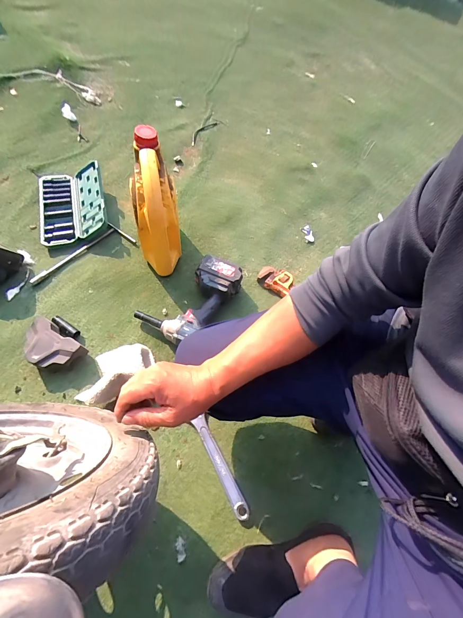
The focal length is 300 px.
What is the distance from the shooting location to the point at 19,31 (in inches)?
49.34

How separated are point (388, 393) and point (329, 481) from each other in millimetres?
414

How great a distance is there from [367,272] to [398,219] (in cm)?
6.2

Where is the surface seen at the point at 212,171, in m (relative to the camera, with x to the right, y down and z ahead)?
(-0.074, -0.521, 1.129)

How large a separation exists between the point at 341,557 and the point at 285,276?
2.087 ft

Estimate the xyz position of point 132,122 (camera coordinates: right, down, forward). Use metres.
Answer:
(-0.409, -0.771, 1.228)

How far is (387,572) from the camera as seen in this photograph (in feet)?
0.977

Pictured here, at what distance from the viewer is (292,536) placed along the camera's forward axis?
59.7cm

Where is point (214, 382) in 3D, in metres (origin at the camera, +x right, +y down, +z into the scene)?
(-0.024, 0.104, 0.419)

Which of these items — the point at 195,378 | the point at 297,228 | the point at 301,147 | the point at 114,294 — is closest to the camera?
the point at 195,378

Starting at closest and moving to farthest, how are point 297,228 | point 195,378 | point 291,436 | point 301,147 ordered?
1. point 195,378
2. point 291,436
3. point 297,228
4. point 301,147

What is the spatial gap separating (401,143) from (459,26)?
2.834ft

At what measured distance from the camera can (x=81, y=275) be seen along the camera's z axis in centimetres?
84.9

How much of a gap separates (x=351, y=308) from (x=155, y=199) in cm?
50.3

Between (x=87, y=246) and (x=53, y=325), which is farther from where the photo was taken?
(x=87, y=246)

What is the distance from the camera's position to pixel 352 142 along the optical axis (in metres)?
1.286

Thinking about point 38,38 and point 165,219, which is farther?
point 38,38

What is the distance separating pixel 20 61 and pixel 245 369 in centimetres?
184.6

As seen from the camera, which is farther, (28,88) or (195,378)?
(28,88)

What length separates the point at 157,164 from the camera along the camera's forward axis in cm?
69.8

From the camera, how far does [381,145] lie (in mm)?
1314

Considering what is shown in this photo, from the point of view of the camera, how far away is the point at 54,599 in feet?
0.577

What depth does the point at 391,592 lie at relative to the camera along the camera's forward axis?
0.282 m
